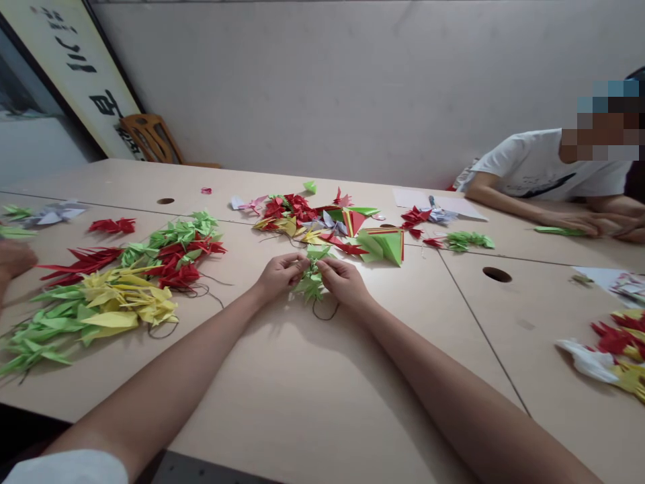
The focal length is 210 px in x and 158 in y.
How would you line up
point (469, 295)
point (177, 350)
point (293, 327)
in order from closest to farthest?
point (177, 350) < point (293, 327) < point (469, 295)

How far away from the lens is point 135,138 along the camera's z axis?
62.00 inches

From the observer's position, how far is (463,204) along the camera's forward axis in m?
0.90

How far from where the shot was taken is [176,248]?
1.349ft

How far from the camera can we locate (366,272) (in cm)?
48.4

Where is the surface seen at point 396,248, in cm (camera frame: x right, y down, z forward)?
(16.3, 2.0, 51.7)

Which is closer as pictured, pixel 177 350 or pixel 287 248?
pixel 177 350

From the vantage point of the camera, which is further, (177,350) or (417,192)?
(417,192)

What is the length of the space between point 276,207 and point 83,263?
46.9 cm

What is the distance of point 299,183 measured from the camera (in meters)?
0.84

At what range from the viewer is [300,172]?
2.01m

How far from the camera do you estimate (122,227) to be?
1.550 feet

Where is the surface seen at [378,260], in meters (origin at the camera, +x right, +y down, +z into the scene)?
(0.127, 0.057, 0.525)

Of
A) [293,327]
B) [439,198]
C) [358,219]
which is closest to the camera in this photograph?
[293,327]

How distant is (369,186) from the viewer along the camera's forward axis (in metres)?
0.97

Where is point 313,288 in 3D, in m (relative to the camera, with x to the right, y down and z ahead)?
(-0.019, 0.110, 0.379)

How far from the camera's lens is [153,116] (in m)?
1.62

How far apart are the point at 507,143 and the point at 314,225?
2.931 feet

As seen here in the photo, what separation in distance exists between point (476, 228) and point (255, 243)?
2.240ft

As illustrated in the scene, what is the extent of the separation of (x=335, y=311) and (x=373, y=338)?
0.08m

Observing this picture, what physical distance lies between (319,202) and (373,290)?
50.1 cm

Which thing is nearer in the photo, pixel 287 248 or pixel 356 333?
pixel 356 333

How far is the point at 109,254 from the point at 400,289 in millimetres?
628
